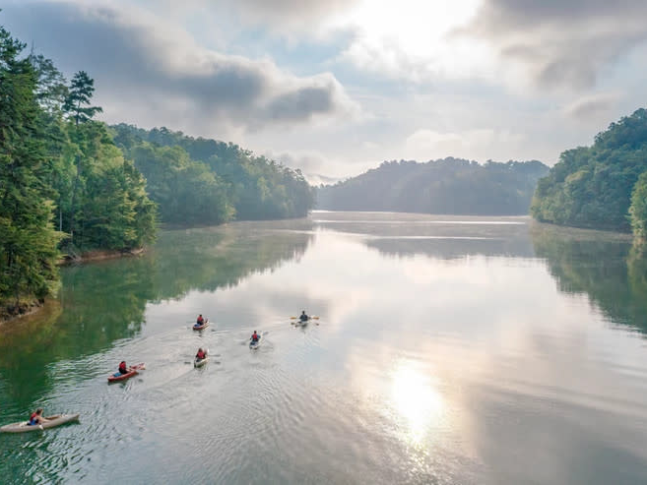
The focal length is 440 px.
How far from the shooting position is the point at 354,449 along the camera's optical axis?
1491 cm

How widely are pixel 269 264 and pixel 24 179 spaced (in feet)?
109

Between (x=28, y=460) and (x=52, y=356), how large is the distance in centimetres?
1055

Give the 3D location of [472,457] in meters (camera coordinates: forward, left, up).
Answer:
(14.63, -4.89, -7.10)

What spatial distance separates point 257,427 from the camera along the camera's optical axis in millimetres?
16210

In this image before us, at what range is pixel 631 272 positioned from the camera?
5350 cm

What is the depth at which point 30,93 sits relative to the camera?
27938 millimetres

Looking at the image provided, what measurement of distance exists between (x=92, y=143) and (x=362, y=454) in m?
62.8

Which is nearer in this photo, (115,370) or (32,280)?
(115,370)

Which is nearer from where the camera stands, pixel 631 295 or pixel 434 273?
pixel 631 295

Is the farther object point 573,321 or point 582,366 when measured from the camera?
point 573,321

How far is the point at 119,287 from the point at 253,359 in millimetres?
24012

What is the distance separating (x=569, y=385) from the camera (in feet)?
67.4

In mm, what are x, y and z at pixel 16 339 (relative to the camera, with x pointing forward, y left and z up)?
(25782, 17871, -5673)

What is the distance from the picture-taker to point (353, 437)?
1567 cm

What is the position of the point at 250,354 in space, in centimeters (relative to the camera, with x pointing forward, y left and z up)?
(2436, 400, -616)

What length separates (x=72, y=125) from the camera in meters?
61.0

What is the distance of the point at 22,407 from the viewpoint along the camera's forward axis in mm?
17490

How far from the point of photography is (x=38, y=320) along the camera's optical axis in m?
30.2

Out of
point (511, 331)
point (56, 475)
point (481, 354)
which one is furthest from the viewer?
point (511, 331)

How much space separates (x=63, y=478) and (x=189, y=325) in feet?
54.4

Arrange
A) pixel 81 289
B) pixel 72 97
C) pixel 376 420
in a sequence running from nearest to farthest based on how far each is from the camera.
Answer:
pixel 376 420 → pixel 81 289 → pixel 72 97

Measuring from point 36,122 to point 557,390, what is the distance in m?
42.7
